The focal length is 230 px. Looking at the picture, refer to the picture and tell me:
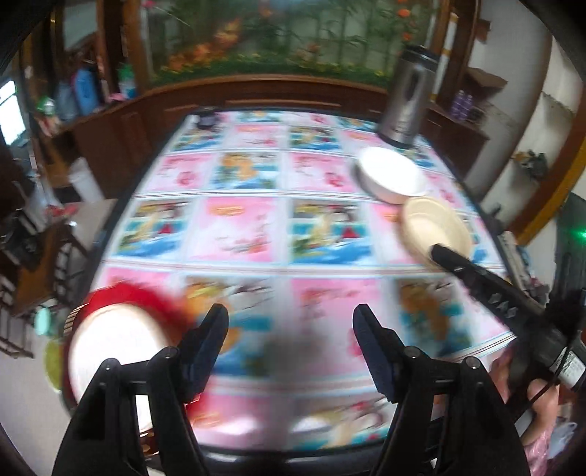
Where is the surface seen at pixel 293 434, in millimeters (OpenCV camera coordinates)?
(3, 195, 177)

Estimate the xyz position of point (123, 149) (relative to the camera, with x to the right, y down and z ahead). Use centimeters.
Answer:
(-109.6, -65.1, 108.3)

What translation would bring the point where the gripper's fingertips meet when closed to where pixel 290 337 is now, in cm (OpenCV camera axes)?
(0.0, 6.7, 11.5)

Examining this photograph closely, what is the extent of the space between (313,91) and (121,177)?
141.3 cm

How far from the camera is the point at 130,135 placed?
1.05 m

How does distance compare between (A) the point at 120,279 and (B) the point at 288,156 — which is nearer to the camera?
(A) the point at 120,279

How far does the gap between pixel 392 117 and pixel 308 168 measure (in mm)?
304

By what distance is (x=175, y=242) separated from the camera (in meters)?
0.31

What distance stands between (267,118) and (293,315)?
552 mm

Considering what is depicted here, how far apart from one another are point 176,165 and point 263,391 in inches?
17.85

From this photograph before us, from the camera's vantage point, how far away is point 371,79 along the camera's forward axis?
1029mm

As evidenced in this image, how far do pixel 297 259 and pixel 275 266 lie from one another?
3.2 cm

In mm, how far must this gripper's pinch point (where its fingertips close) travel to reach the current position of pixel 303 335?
135

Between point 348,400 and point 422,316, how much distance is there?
153mm

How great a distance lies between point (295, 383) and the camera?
213mm

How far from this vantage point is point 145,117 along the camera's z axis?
3.461 feet

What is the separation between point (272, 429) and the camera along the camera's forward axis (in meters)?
0.18

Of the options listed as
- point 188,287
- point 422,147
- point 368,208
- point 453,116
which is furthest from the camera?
point 453,116

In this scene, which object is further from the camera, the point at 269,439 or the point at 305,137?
the point at 305,137

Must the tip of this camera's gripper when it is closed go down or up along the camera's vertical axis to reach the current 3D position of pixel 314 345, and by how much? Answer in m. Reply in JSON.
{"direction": "down", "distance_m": 0.077}

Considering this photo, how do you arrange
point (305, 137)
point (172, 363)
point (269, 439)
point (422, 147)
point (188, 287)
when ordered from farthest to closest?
1. point (422, 147)
2. point (305, 137)
3. point (188, 287)
4. point (269, 439)
5. point (172, 363)

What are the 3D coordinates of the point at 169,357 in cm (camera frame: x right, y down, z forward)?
(-4.6, 4.1, 7.0)

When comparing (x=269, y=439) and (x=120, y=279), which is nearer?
(x=269, y=439)

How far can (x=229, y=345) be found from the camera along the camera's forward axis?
0.767 feet

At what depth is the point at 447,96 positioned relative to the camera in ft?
3.29

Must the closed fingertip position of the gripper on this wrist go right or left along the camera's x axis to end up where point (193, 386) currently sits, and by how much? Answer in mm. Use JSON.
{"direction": "left", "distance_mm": 35}

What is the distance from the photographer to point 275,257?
0.31 metres
